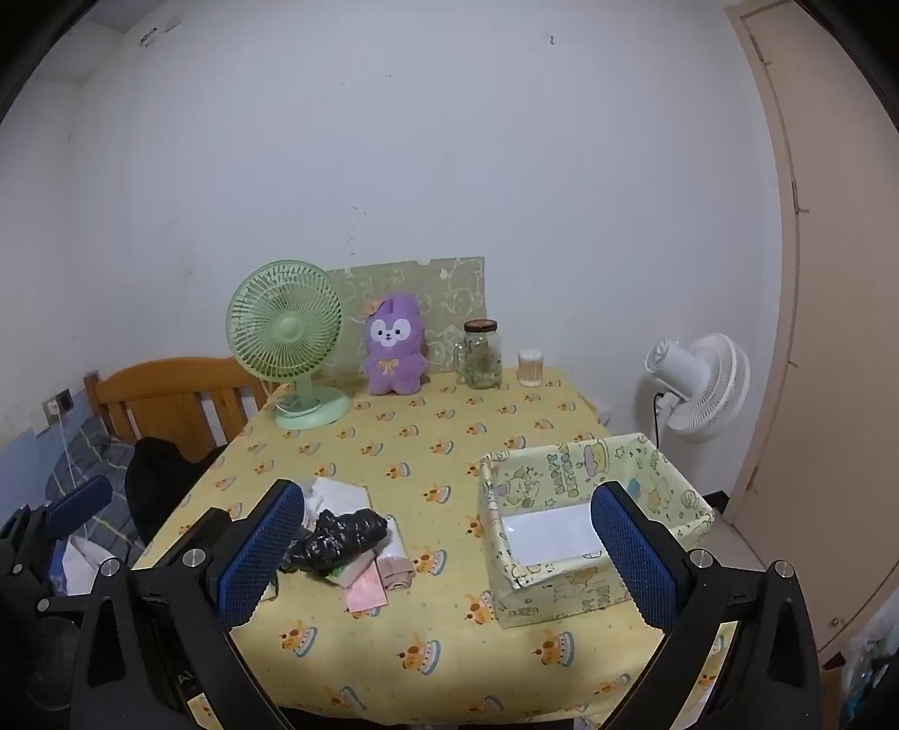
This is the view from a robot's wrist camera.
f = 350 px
The purple plush bunny: how wide?
(A) 12.2 cm
(B) 8.3 cm
(C) 5.6 cm
(D) 3.8 cm
(A)

Whats the length of the purple plush bunny
(A) 22.5 cm
(B) 97.1 cm
(C) 46.8 cm
(A)

Next, the distance between the purple plush bunny at [394, 366] and the green desk fan at [285, 308].
(A) 27.9 cm
(B) 5.3 cm
(C) 16.0 cm
(D) 9.2 cm
(A)

Guess how far the dark lid is from the lens.
(A) 221.3 cm
(B) 40.5 cm
(C) 71.3 cm
(D) 125.6 cm
(C)

